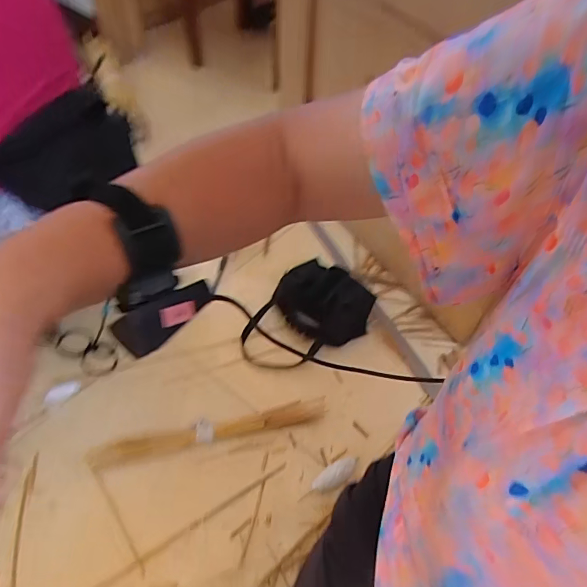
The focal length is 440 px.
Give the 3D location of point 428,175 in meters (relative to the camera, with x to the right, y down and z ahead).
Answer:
(0.075, -0.062, 0.255)

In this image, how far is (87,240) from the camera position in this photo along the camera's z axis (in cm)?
24.5

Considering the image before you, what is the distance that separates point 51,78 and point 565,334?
2.246 feet

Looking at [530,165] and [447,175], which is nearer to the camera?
[530,165]

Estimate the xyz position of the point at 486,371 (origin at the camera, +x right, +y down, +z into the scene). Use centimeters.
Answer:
(11.7, 4.9, 26.3)

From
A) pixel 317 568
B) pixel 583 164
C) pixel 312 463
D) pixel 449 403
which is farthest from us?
pixel 312 463

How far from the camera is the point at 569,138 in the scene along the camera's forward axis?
0.672 feet

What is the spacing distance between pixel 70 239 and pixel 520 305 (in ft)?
0.80

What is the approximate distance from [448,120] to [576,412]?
15.5cm

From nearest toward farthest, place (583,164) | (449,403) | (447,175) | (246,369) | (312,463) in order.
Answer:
(583,164), (447,175), (449,403), (312,463), (246,369)

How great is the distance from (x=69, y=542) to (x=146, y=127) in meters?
1.10

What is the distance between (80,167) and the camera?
658 millimetres

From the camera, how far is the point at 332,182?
31.7 centimetres

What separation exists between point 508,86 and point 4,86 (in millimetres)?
619

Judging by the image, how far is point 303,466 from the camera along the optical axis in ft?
2.42

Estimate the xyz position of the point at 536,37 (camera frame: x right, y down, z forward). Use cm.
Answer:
(10.7, -11.0, 21.3)

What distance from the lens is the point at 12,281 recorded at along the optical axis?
0.22m

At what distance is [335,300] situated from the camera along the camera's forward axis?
90.3cm

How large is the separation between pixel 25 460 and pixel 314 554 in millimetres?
579

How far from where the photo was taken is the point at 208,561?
636 millimetres

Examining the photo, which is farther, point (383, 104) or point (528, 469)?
point (383, 104)

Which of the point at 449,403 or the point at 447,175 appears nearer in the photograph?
the point at 447,175

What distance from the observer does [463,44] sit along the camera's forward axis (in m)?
0.24
